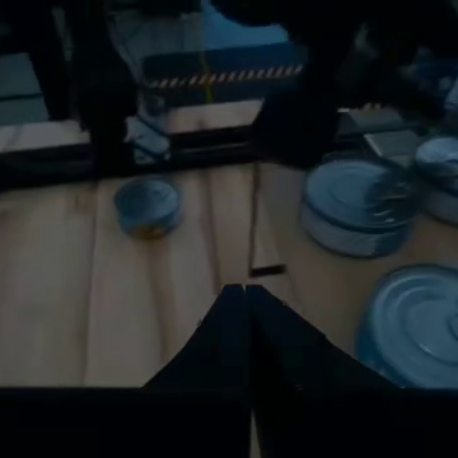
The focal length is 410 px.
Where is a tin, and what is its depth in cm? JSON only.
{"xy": [360, 202], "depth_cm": 28.8}
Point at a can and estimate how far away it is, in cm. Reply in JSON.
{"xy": [443, 335], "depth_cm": 21.6}
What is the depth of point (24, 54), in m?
0.938
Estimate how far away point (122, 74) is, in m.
0.504
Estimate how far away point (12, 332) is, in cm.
43.0
